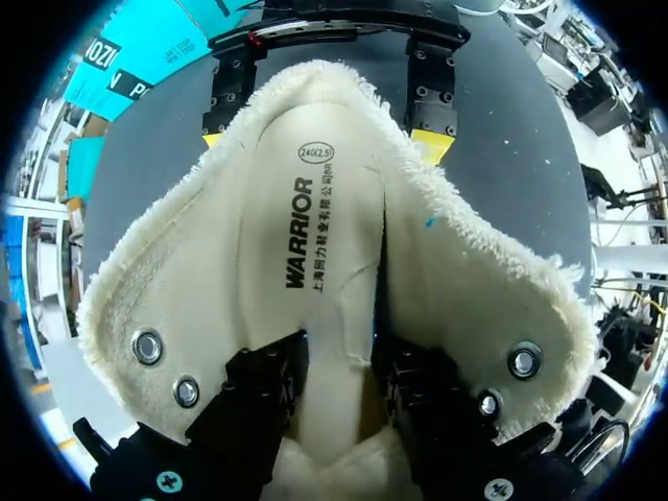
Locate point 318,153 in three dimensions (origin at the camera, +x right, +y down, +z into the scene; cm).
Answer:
(-1.0, -5.1, 10.2)

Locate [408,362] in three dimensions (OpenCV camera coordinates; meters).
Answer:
(0.026, 0.040, 0.074)

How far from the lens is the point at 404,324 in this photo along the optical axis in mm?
92

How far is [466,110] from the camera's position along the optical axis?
0.109 m

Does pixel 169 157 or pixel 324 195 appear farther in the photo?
pixel 169 157

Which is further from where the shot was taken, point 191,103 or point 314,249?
point 191,103

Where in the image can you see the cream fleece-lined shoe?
(179, 262)

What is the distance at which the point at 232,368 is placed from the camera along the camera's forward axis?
67 mm

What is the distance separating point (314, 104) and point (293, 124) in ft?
0.055

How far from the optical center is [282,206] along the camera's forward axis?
0.102 m

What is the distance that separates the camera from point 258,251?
10.0 cm

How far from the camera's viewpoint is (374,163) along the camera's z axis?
10.3 centimetres

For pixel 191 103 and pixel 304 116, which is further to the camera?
pixel 191 103

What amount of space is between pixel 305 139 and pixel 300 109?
20 millimetres

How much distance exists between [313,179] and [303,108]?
0.044 metres

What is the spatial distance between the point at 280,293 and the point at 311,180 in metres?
0.057

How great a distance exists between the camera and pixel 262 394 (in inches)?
2.39

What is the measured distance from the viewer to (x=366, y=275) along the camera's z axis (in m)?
0.103
